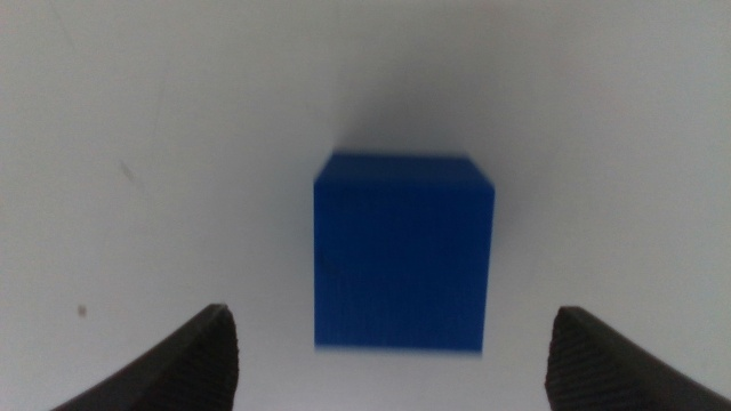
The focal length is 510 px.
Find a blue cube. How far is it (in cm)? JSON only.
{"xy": [404, 206], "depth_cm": 13.9}
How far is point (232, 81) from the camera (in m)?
0.181
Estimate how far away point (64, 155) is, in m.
0.190
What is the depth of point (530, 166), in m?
0.184
